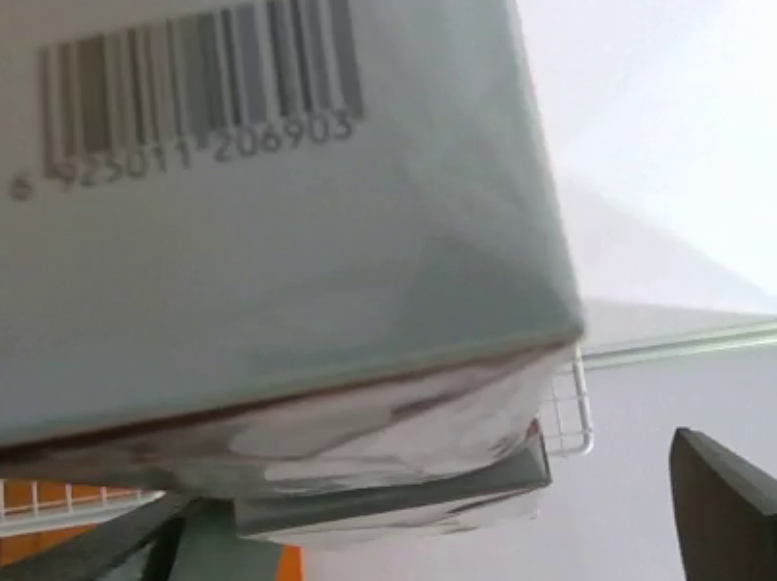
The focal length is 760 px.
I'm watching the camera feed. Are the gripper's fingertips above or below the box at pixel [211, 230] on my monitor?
The gripper's fingertips appear below the box at pixel [211, 230] in the photo.
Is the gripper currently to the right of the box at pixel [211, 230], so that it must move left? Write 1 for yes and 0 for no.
1
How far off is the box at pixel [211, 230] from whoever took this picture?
5.5cm, roughly.
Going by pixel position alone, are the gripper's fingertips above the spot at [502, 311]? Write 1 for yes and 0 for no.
0.
